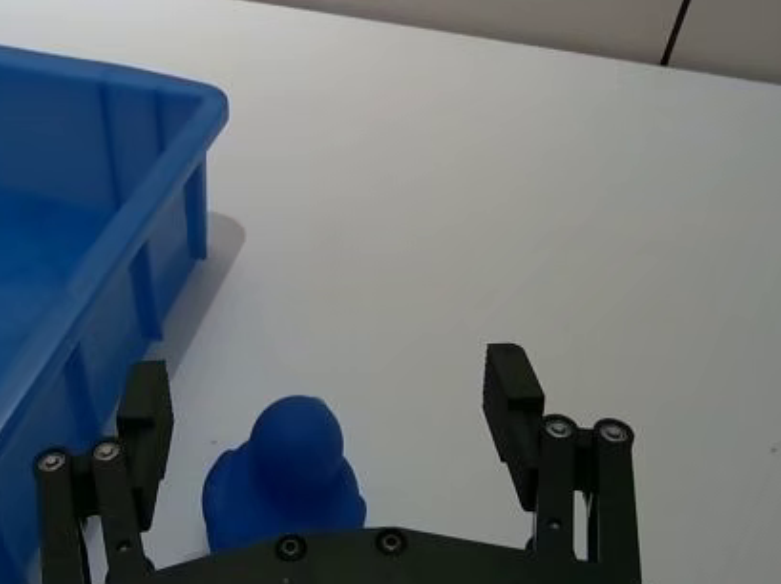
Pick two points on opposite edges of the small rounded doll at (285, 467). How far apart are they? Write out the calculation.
Physical size ≈ 4.2 cm
Opposite edges: (205, 481), (346, 458)
Apparent size = √((346 − 205)² + (481 − 458)²) = 143 px
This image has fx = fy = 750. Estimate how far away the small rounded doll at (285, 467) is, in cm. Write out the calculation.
Distance from the camera = focal length × physical size / apparent size = 750 × 4.2 / 143 = 22.0 cm
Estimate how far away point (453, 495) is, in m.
0.25
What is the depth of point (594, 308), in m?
0.32
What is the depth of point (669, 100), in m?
0.45
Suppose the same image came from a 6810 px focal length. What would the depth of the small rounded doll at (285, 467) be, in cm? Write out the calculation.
Distance from the camera = focal length × physical size / apparent size = 6810 × 4.2 / 143 = 200.0 cm
